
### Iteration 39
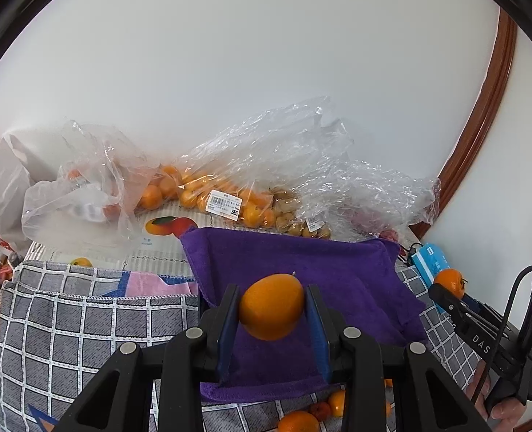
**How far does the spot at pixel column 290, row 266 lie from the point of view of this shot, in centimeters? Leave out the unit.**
32.1

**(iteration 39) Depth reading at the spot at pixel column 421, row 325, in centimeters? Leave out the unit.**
25.8


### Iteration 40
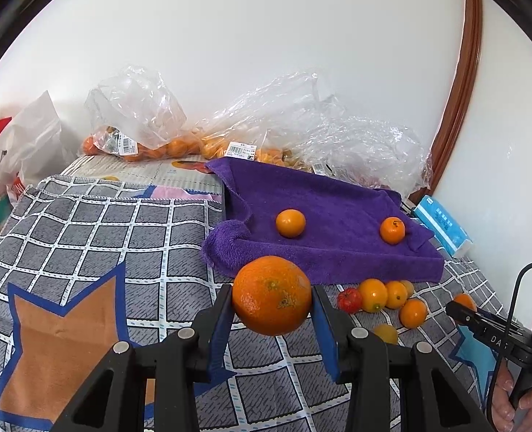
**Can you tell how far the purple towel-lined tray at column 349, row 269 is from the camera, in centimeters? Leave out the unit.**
20.3

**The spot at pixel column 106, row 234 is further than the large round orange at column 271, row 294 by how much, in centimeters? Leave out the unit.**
8.5

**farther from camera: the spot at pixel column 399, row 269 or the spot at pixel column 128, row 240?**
spot at pixel column 399, row 269

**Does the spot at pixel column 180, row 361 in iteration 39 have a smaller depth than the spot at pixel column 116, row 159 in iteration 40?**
yes


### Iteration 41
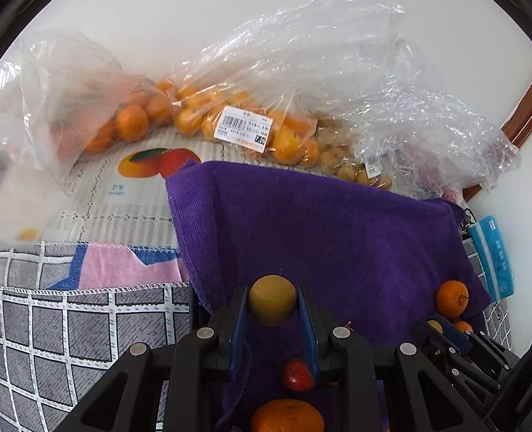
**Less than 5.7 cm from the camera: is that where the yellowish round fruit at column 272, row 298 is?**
no


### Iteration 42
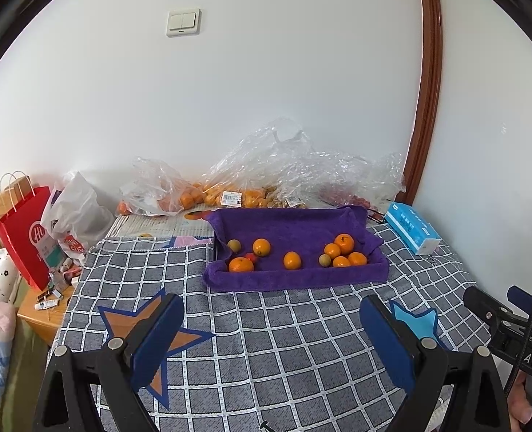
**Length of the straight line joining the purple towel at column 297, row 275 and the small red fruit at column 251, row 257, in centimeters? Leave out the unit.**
8.7

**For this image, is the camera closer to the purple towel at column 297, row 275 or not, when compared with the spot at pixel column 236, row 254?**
yes

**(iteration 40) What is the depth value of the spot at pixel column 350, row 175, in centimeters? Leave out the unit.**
43.8

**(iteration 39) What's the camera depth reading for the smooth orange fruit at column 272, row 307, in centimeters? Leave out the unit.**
9.8

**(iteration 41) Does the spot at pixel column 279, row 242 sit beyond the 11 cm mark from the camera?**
yes

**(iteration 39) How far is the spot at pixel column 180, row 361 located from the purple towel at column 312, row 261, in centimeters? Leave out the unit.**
30.2

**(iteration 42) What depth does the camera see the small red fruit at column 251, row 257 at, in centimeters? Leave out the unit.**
38.6

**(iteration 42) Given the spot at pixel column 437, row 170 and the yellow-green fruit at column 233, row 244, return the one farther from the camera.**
spot at pixel column 437, row 170

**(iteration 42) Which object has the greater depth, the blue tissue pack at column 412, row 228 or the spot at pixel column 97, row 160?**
spot at pixel column 97, row 160

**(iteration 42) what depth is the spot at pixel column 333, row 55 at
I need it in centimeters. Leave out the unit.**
50.2

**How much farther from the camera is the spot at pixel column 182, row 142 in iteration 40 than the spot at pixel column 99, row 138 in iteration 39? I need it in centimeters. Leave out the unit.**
20.5

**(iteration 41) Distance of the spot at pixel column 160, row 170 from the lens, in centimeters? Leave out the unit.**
18.7

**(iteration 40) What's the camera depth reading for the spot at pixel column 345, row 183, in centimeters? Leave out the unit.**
39.5

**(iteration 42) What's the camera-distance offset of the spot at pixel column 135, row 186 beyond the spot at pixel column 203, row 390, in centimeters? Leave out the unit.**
23.0

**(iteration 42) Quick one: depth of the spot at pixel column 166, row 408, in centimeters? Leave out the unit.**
16.7

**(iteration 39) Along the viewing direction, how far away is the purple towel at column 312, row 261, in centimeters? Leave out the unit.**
34.1

